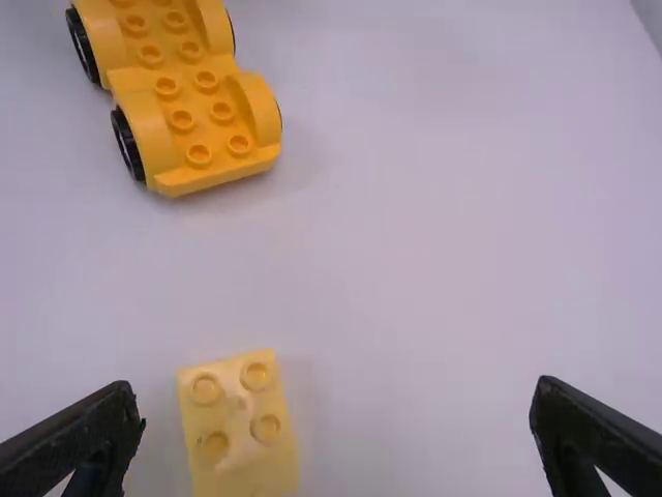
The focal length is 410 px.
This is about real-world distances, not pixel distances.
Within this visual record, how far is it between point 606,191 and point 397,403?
0.695 feet

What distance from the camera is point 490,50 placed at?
280 mm

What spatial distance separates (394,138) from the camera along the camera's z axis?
219 millimetres

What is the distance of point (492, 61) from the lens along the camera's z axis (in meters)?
0.276

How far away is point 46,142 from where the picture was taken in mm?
157

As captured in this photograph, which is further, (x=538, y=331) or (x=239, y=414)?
(x=538, y=331)

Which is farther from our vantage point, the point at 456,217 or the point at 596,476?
the point at 456,217

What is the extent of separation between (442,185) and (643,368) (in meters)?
0.149

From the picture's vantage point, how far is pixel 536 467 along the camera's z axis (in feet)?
0.580

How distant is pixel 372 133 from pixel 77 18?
136 millimetres

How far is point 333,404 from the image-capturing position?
0.157m

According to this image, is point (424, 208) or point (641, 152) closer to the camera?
point (424, 208)

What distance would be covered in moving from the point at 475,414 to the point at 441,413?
0.017 metres

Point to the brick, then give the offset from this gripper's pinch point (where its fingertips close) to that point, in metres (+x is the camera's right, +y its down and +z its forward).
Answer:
(243, 464), offset (-0.027, 0.029, 0.027)

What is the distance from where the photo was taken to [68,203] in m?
0.152

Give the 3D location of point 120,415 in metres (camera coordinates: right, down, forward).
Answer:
(-0.046, 0.036, 0.088)

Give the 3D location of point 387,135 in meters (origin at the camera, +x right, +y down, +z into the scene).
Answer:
(0.030, -0.063, 0.218)

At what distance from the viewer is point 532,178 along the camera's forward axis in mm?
245
